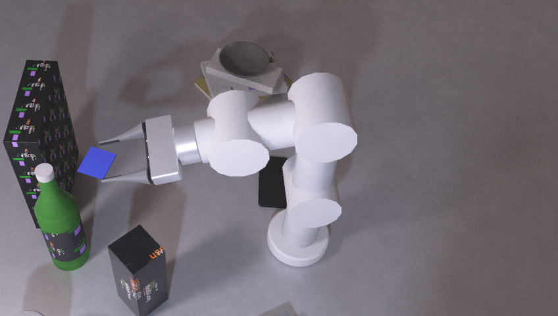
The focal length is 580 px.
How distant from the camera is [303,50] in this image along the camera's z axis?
1742 mm

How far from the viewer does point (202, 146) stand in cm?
101.0

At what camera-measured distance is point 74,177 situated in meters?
1.362

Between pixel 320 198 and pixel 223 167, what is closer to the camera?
pixel 223 167

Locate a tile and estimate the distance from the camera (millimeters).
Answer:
[97, 162], 1041 millimeters

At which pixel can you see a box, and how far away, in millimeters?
(41, 130), 1071 millimeters

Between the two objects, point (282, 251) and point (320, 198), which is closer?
point (320, 198)

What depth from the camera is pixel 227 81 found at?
1.570 meters

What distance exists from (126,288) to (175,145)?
304 millimetres

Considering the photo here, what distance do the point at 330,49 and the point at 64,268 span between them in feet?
3.233

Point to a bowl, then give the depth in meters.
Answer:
[244,59], 1.592 meters

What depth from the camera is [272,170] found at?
1.437 metres

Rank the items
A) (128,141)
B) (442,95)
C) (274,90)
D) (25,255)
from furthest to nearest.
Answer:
1. (442,95)
2. (274,90)
3. (128,141)
4. (25,255)

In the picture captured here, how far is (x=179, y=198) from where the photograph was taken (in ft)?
4.476

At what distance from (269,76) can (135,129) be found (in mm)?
586

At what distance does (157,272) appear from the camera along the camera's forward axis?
3.555 ft

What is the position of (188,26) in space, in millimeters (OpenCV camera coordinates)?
(-271, -393, 1746)

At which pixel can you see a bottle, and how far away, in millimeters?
[60, 222], 1078 millimeters

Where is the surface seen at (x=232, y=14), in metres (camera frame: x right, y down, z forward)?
(-0.144, -0.446, 1.807)

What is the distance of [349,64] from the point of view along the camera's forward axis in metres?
1.726

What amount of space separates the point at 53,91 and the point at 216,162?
0.392 meters
